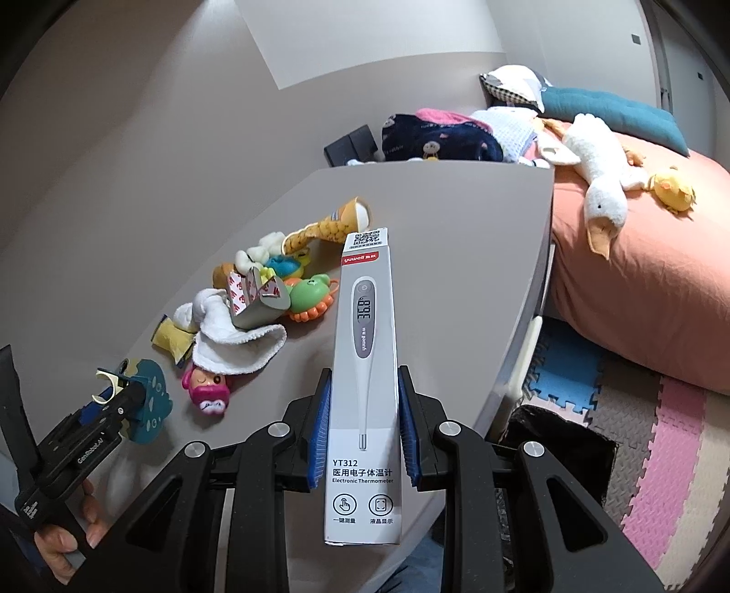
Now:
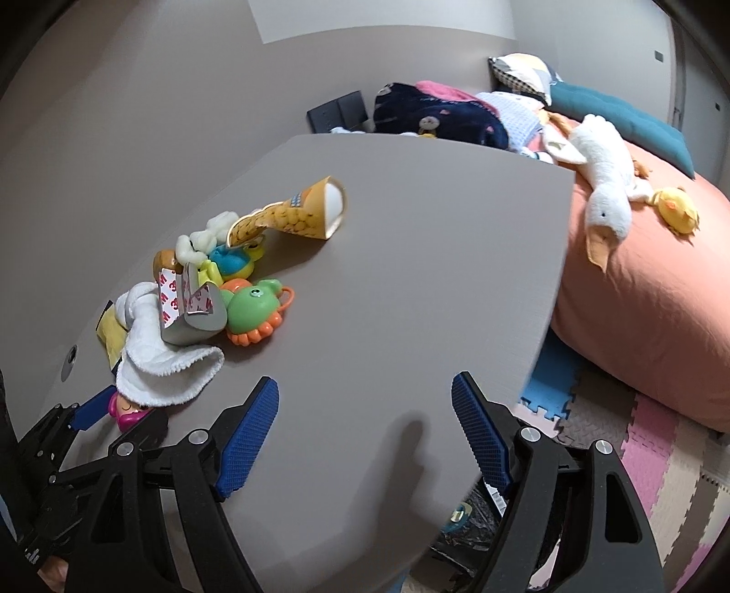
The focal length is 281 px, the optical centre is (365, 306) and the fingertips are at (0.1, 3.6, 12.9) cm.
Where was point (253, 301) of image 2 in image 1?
[310, 288]
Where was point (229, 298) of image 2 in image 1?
[290, 288]
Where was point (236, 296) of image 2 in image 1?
[296, 286]
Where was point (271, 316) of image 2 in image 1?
[325, 297]
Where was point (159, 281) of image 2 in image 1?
[227, 283]
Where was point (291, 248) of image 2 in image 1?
[331, 256]
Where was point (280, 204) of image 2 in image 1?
[321, 221]
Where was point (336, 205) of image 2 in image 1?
[365, 219]
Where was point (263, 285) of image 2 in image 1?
[316, 278]
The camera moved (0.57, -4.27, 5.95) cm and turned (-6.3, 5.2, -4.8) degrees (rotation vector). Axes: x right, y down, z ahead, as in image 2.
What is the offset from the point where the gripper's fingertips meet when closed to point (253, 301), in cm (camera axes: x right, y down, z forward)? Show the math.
Same point in image 1: (310, 288)
Lens distortion: small
With the camera's turn undone = (310, 288) rotated by (6.3, -5.2, 4.8) degrees = (285, 250)
Parallax in y = 250 - 301 = -51 px
Pixels from centre = 250 - 306 = -56 px
Depth = (focal length * move down - pixels from centre * move ahead) / parallax = (281 * (-4.27) - (-56) * 5.95) / (-51) = (-1199.87 - (-333.2)) / (-51) = -866.67 / (-51) = 17.0 cm
Right of the camera: about -7.2 cm
Down from the camera: about -0.3 cm
Offset = (right, down, depth) - fingertips = (-7.2, -0.3, 17.0) - (0.1, 3.6, 12.9) = (-7.3, -3.9, 4.1) cm
Between the fingers? no
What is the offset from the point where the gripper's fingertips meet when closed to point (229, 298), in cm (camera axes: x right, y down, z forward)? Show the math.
Same point in image 1: (290, 288)
Lens distortion: small
With the camera's turn undone = (290, 288) rotated by (6.3, -5.2, 4.8) degrees = (264, 248)
Parallax in y = 248 - 298 = -50 px
Pixels from centre = 248 - 306 = -58 px
Depth = (focal length * move down - pixels from centre * move ahead) / parallax = (281 * (-4.27) - (-58) * 5.95) / (-50) = (-1199.87 - (-345.1)) / (-50) = -854.77 / (-50) = 17.1 cm
Right of the camera: about -9.0 cm
Down from the camera: about -0.5 cm
Offset = (right, down, depth) - fingertips = (-9.0, -0.5, 17.1) - (0.1, 3.6, 12.9) = (-9.1, -4.1, 4.2) cm
Between the fingers? no
